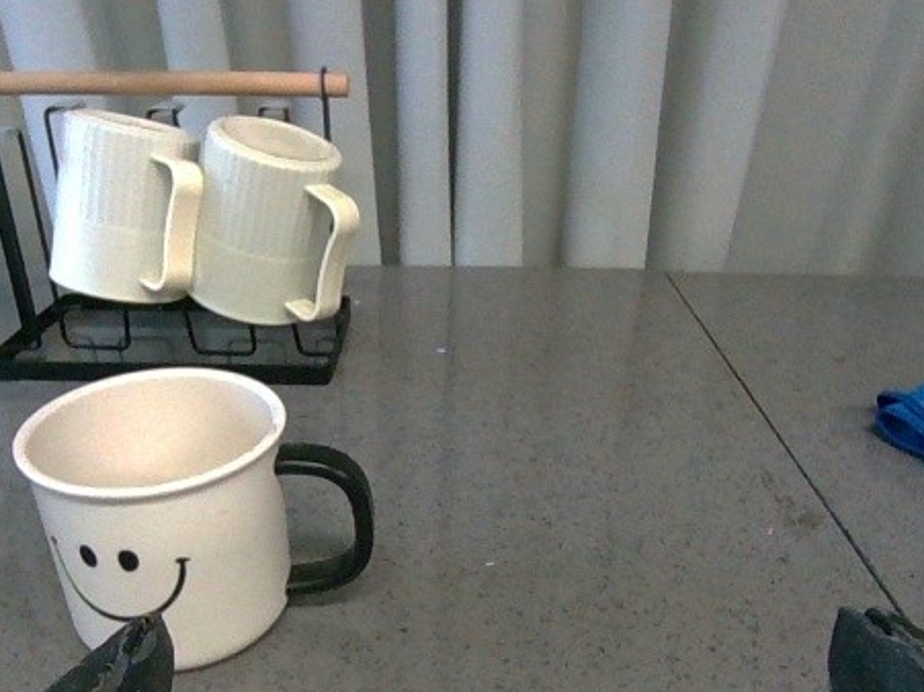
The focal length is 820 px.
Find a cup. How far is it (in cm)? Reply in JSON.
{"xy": [171, 488], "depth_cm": 26.2}
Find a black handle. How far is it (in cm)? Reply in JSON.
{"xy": [298, 457], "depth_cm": 30.2}
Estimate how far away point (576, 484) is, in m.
0.418
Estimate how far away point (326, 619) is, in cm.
33.1
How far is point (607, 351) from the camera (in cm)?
57.3
